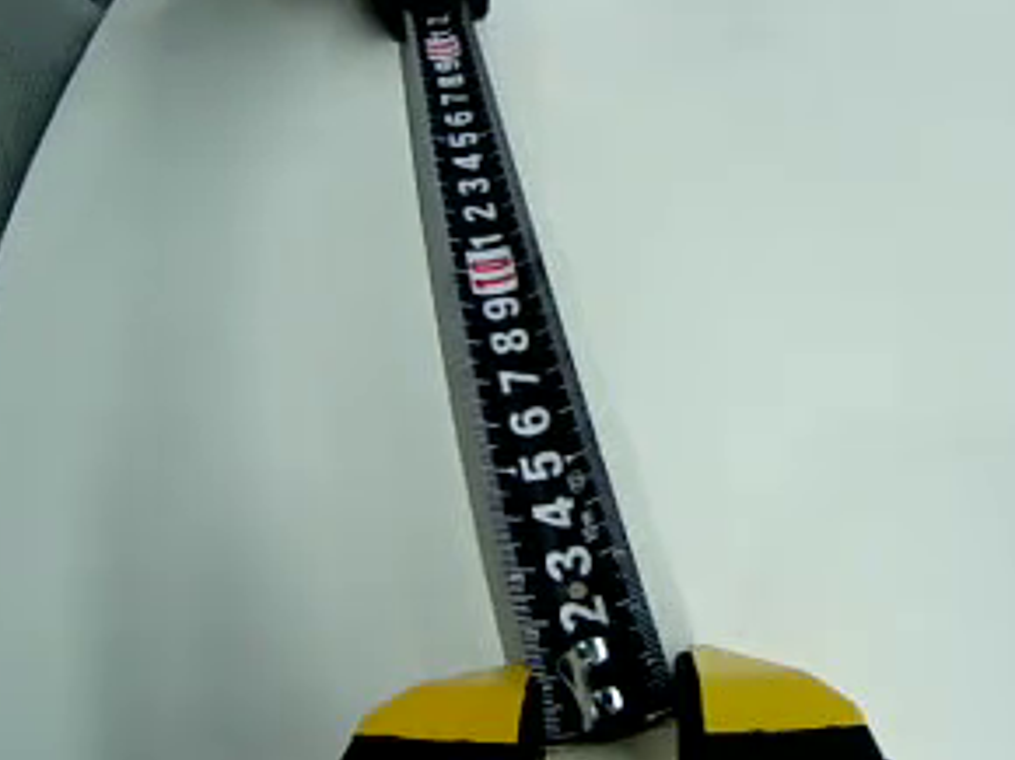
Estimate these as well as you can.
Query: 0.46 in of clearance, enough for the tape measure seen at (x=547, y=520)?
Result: No
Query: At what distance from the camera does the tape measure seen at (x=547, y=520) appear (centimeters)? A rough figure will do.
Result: 14 cm
